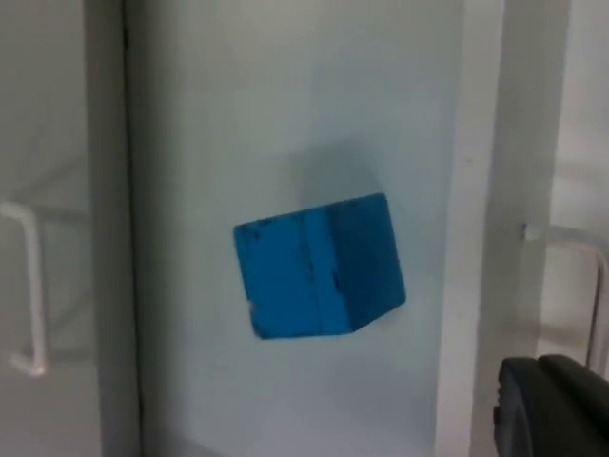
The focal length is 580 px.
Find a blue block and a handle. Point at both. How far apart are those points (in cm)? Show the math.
Blue block: at (322, 275), depth ~ 23.1 cm
Handle: at (34, 366), depth ~ 24.7 cm
Difference across the image ~ 12.6 cm
Depth difference = 24.7 - 23.1 = 1.6 cm
Straight-line distance = sqrt(difference across the image**2 + depth difference**2) = sqrt(12.6**2 + 1.6**2) = 12.7 cm
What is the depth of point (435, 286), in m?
0.251
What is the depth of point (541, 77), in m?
0.198
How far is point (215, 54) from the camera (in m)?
0.315
